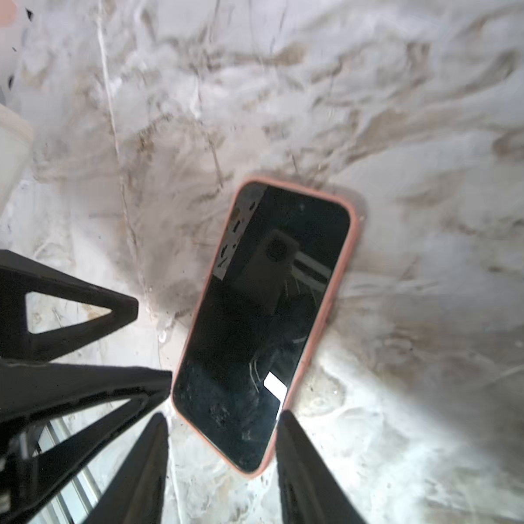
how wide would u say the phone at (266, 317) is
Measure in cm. 7.5 centimeters
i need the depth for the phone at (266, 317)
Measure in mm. 164 millimeters
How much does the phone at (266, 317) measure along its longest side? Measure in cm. 14.9 centimeters
